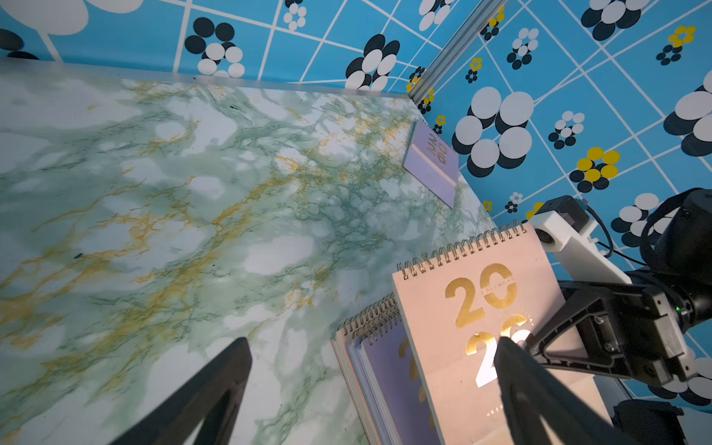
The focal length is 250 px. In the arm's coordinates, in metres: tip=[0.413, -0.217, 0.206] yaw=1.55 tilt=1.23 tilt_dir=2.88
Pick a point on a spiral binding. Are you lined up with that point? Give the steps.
Spiral binding: pixel (448, 249)
Where the gripper would land if lowered straight down: (246, 392)
Error right in the picture ≈ 0.118 m
Error up in the picture ≈ 0.099 m
Picture right, in the arm's axes = (cos(yaw), sin(yaw)) = (cos(1.55), sin(1.55)) = (0.021, 1.000)
Picture up, in the arm's axes = (-sin(yaw), cos(yaw)) = (-1.000, 0.021)
Move = error right · picture right + error up · picture up = 0.118 · (0.021, 1.000) + 0.099 · (-1.000, 0.021) = (-0.097, 0.120) m
Target = tip + move = (0.413, -0.217) + (-0.097, 0.120) = (0.316, -0.097) m
Length of the move = √((-0.097)² + 0.120²) = 0.154 m
Lined up (within 0.02 m)? 0.154 ≥ 0.02, so no
